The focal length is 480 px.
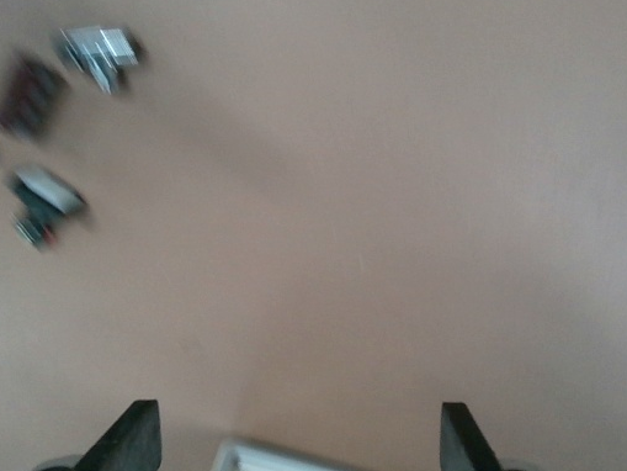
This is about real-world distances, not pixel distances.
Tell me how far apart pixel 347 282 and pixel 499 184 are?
0.15m

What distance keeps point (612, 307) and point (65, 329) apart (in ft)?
1.65

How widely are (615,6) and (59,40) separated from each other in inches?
16.70

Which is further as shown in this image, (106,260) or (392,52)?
(106,260)

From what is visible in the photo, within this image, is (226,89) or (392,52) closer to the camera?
(392,52)

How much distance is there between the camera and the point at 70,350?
1.558 ft

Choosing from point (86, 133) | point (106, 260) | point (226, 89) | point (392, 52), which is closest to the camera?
point (392, 52)

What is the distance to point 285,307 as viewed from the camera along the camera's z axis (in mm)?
433

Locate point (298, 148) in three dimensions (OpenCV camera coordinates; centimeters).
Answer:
(-1.2, -7.1, 39.2)

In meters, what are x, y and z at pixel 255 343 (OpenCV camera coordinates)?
(-0.054, 0.101, 0.447)

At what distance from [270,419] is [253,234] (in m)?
0.19

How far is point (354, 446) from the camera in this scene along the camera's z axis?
0.46 meters

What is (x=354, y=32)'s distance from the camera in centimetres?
36.3

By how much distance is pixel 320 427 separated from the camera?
463 millimetres

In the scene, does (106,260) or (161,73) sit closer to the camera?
(161,73)

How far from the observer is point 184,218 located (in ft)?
1.38

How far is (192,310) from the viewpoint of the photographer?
1.461ft

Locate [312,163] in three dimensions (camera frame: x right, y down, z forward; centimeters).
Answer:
(-0.1, -5.9, 39.4)

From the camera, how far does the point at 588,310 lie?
398 millimetres

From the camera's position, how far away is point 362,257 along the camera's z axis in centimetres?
41.1

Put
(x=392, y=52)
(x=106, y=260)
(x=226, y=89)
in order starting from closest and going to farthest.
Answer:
(x=392, y=52), (x=226, y=89), (x=106, y=260)

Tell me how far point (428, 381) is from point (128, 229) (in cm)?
30.5

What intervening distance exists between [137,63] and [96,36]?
3.7 centimetres
